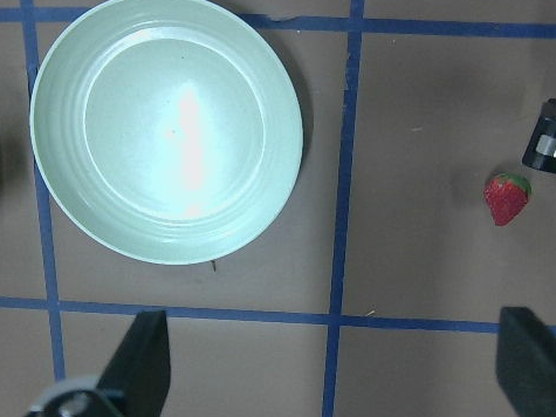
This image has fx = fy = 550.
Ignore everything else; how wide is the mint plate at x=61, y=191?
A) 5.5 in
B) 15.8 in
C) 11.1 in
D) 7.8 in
D
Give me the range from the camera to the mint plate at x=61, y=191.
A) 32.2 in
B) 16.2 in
B
